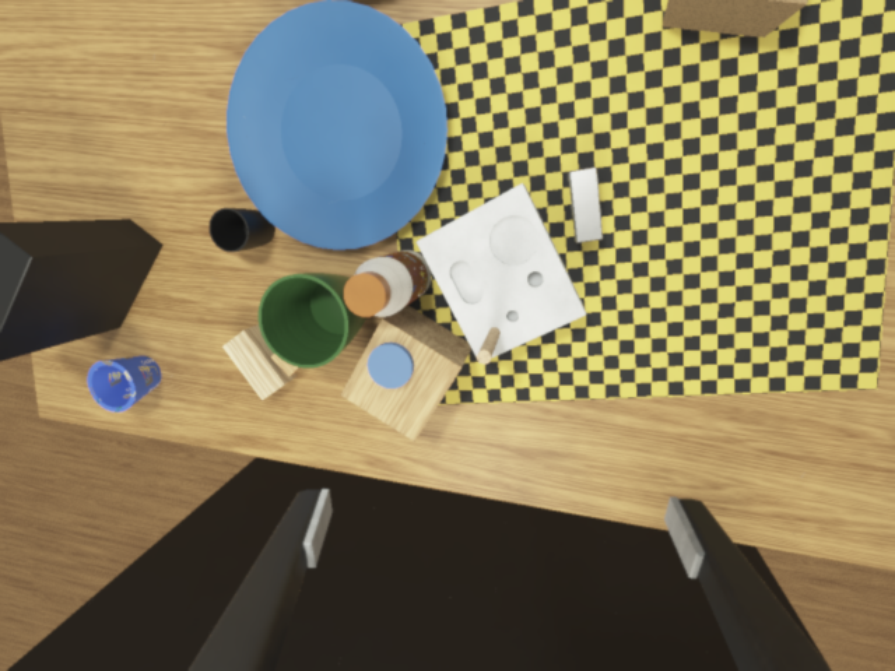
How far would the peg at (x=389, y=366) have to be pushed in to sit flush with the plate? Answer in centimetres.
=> 0.7
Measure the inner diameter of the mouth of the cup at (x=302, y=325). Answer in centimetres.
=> 7.0
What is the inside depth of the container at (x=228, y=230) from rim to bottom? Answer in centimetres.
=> 4.6
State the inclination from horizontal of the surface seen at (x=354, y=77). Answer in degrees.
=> 0
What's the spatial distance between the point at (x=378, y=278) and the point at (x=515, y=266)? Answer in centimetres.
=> 10.7
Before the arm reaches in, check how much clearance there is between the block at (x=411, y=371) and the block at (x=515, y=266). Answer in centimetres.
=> 1.0
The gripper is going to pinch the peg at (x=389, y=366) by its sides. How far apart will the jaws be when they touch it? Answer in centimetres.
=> 3.6
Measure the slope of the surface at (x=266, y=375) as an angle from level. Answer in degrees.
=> 1
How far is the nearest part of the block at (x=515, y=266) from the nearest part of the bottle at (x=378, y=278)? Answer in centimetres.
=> 1.2
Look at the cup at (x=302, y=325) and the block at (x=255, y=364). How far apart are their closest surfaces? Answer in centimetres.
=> 4.9
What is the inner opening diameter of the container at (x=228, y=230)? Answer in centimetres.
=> 3.4
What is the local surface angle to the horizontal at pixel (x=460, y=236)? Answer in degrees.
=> 0
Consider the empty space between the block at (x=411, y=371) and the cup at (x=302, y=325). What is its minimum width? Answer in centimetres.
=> 1.5
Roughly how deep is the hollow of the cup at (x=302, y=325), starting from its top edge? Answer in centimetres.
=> 7.0
